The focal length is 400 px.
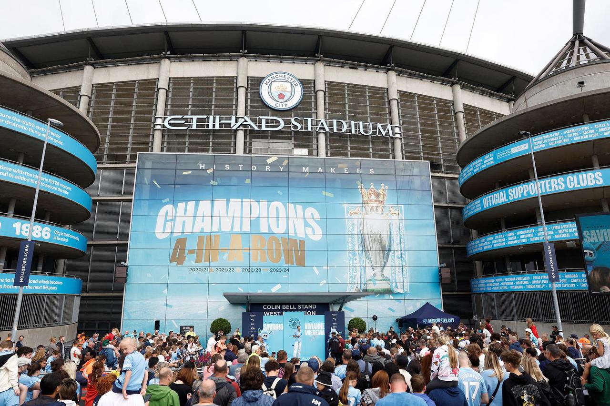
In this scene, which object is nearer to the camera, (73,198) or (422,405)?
(422,405)

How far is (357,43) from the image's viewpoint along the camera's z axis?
40750 mm

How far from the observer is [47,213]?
30.5m

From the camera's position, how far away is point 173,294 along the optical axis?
2825 cm

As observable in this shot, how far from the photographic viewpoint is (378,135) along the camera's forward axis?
128 ft

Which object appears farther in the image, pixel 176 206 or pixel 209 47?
pixel 209 47

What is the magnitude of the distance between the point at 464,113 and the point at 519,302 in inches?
860

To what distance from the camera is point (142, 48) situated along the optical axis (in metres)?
39.8

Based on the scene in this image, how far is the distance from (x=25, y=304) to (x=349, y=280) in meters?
21.2

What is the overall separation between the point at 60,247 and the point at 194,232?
9.02 meters

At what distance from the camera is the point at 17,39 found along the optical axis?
37375mm

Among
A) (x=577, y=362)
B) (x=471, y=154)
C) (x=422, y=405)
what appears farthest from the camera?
(x=471, y=154)

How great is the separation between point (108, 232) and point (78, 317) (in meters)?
7.22

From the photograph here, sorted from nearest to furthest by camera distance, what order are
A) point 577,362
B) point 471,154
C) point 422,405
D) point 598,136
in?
point 422,405 → point 577,362 → point 598,136 → point 471,154

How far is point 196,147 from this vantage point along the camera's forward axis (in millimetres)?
37000

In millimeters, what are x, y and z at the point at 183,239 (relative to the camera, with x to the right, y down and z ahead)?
(-8882, 2677, 29375)

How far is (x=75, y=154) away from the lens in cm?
2786

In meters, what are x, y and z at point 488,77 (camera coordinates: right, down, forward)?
(20.39, -13.95, 44.81)

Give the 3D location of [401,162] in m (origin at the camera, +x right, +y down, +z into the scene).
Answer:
(7.99, -3.37, 33.50)

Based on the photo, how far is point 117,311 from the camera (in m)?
33.1

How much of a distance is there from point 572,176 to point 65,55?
4525 centimetres

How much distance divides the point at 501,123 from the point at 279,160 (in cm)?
1740

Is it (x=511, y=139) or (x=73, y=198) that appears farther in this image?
(x=511, y=139)
